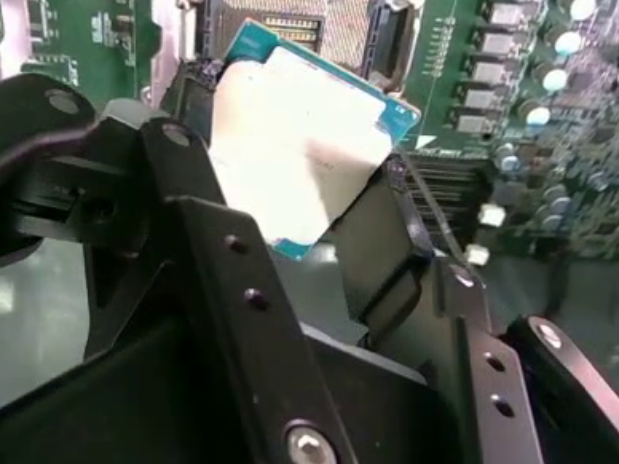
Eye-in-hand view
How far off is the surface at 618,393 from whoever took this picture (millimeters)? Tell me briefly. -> The z-distance from the camera to the surface at 618,393 is 235mm.
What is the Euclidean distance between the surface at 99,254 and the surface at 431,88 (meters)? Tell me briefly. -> Going straight from the surface at 99,254 to the surface at 431,88 covers 0.157m.
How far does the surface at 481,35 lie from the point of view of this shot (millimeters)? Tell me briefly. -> The surface at 481,35 appears at a camera distance of 215mm.
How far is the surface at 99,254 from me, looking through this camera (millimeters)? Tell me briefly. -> The camera is separated from the surface at 99,254 by 107mm.
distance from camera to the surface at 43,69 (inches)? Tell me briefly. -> The surface at 43,69 sits 8.5in from the camera.
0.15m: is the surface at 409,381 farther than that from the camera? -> no
